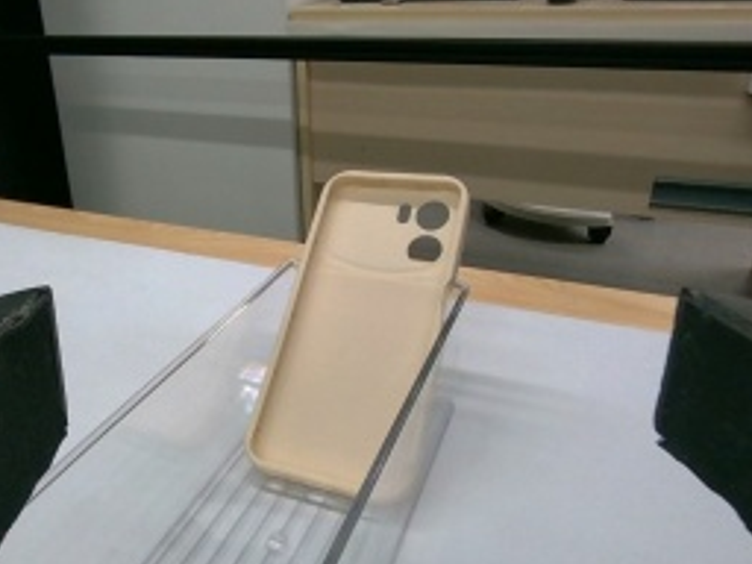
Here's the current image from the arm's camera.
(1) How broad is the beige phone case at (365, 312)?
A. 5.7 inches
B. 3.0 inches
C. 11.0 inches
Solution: B.
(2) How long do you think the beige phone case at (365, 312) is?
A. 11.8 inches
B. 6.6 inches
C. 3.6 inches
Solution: B.
